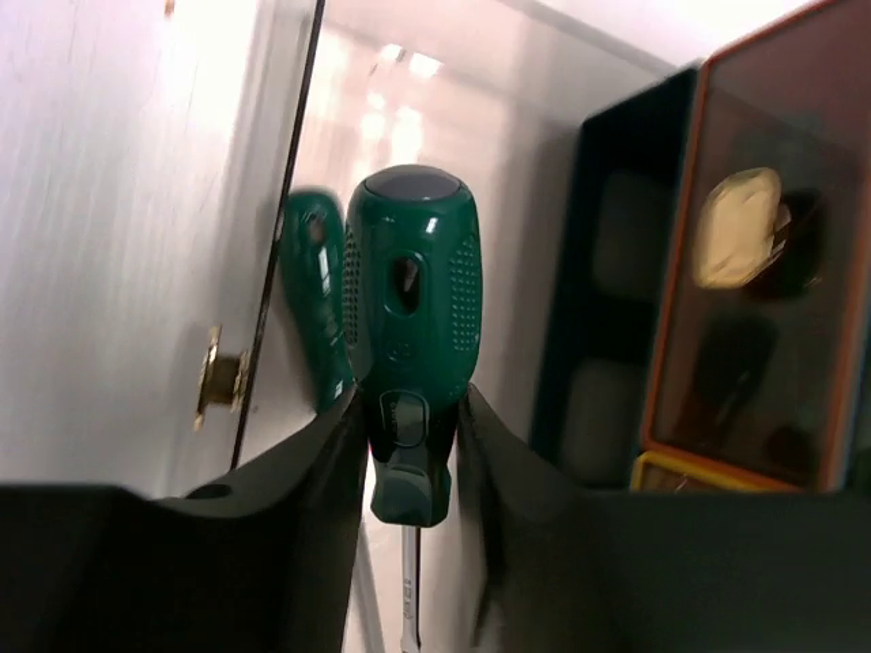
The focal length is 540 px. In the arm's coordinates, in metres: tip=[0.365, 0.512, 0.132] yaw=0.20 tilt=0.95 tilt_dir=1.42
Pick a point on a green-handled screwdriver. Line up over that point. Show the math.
Green-handled screwdriver: pixel (413, 241)
Going straight down, the gripper lands at: (334, 370)
Offset right in the image ≈ -0.019 m, ignoring height (the point only appears right of the landing spot because of the viewpoint)
Offset up in the image ≈ 0.036 m
Image right, in the arm's axes = (cos(yaw), sin(yaw)) = (cos(0.20), sin(0.20)) = (0.980, 0.199)
Image up, in the arm's axes = (-sin(yaw), cos(yaw)) = (-0.199, 0.980)
Move = offset right * image right + offset up * image up = -0.019 * (0.980, 0.199) + 0.036 * (-0.199, 0.980) = (-0.026, 0.031) m
New position = tip + move = (0.365, 0.512) + (-0.026, 0.031) = (0.339, 0.543) m
Length of the move = sqrt((-0.026)^2 + 0.031^2) = 0.040 m
Lined up before the move (within 0.02 m)? 0.040 >= 0.02, so no
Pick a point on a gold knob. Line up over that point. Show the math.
Gold knob: pixel (222, 377)
Going straight down, the gripper lands at: (334, 370)
Offset right in the image ≈ -0.046 m
Offset up in the image ≈ 0.000 m
Image right, in the arm's axes = (cos(yaw), sin(yaw)) = (cos(0.20), sin(0.20)) = (0.980, 0.199)
Image up, in the arm's axes = (-sin(yaw), cos(yaw)) = (-0.199, 0.980)
Move = offset right * image right + offset up * image up = -0.046 * (0.980, 0.199) + 0.000 * (-0.199, 0.980) = (-0.045, -0.009) m
New position = tip + move = (0.365, 0.512) + (-0.045, -0.009) = (0.320, 0.503) m
Length of the move = sqrt((-0.045)^2 + (-0.009)^2) = 0.046 m
Lined up before the move (within 0.02 m)? 0.046 >= 0.02, so no
